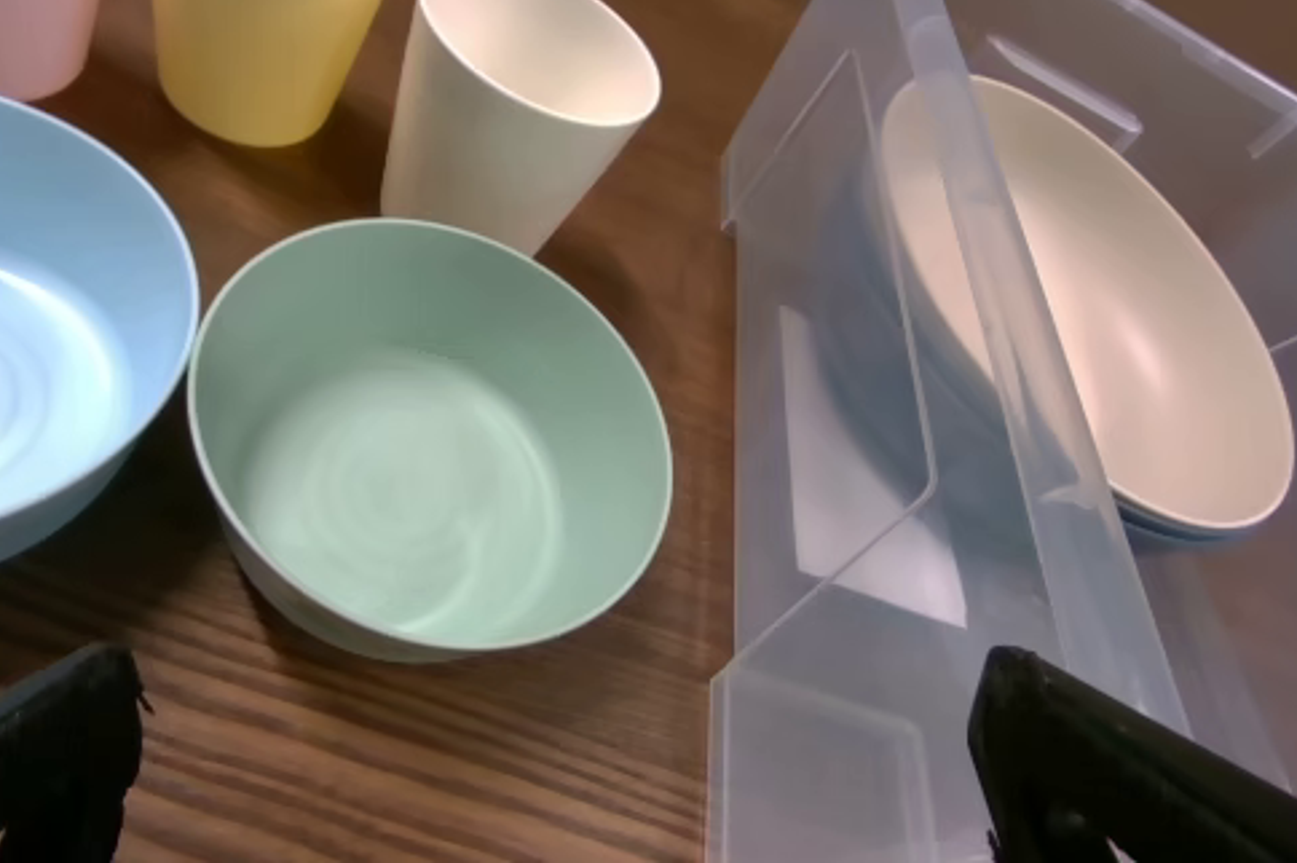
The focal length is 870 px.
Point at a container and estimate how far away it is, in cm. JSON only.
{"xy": [931, 537], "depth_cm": 17.2}
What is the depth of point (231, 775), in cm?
18.5
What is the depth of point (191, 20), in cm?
25.4
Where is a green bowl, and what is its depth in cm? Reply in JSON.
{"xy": [432, 432], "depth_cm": 25.3}
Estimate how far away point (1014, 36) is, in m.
0.350
